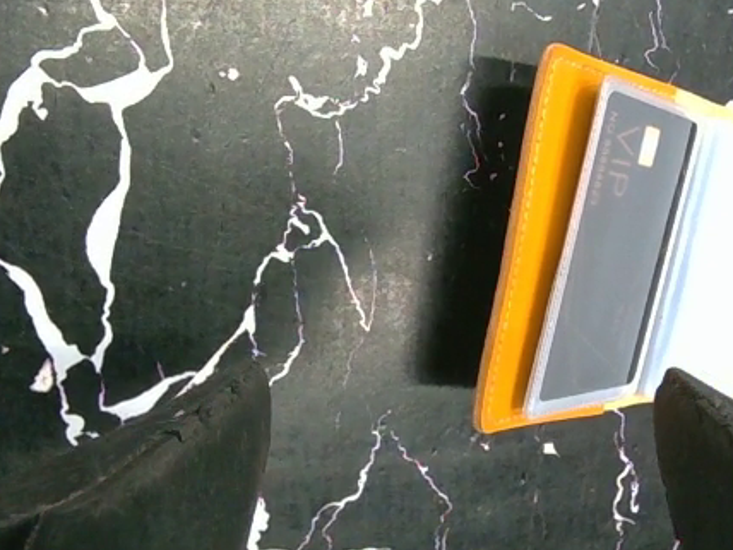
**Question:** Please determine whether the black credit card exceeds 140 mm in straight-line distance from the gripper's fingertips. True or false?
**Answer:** False

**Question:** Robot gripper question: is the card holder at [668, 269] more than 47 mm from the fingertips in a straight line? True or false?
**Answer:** True

